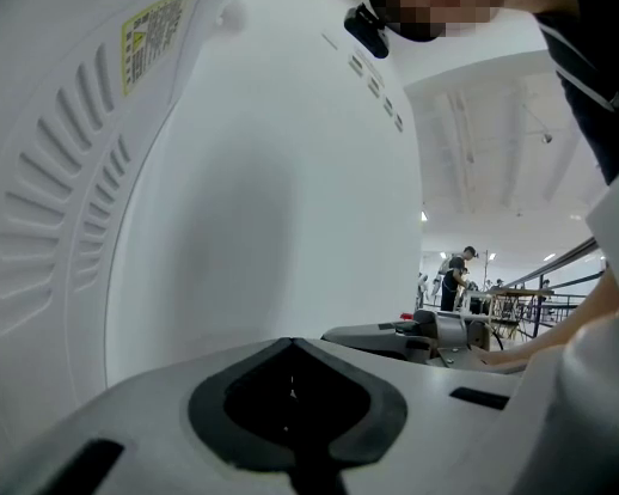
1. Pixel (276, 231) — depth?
~28.6 centimeters
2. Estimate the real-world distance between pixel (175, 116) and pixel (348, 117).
~45.5 centimeters
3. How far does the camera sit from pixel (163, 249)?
~16.9 centimeters
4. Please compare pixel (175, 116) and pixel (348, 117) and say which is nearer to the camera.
pixel (175, 116)
